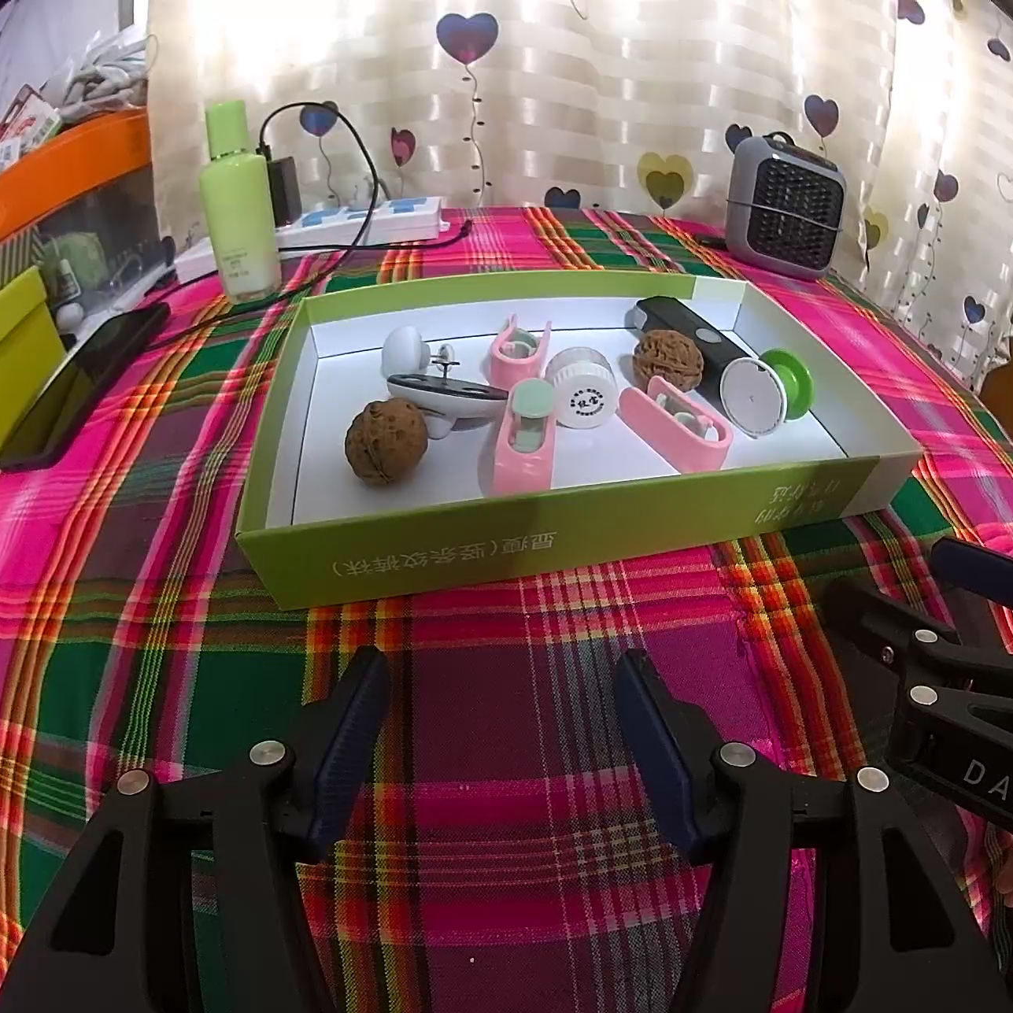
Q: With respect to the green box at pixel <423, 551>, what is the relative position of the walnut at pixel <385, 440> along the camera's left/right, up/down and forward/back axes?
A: 0.017 m to the left / 0.034 m up / 0.025 m forward
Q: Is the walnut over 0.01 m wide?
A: Yes
